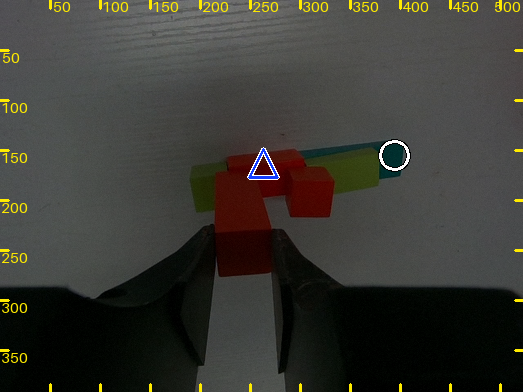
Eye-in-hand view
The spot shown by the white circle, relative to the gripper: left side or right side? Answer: Right.
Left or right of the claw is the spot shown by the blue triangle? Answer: Right.
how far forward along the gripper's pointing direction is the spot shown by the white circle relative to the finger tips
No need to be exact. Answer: 3 inches.
